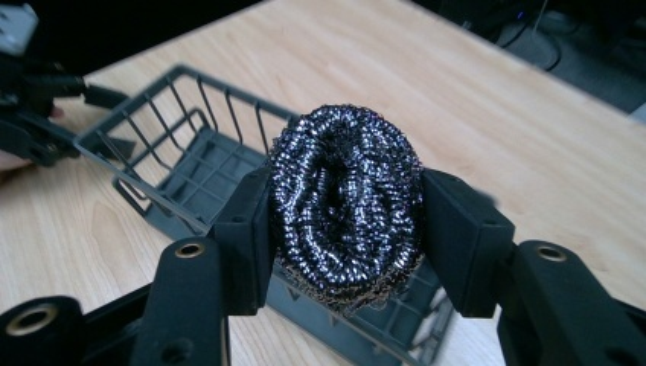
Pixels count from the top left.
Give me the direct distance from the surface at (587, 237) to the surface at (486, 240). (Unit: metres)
0.257m
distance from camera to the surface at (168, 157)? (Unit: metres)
0.328m
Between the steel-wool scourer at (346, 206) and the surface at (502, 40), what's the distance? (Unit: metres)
1.688m
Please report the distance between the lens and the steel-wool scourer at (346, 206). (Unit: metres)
0.092m
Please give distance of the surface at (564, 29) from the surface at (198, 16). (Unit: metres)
1.617m
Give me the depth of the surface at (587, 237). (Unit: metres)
0.259m
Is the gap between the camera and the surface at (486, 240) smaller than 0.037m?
no
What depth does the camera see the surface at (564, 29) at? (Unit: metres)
1.463m
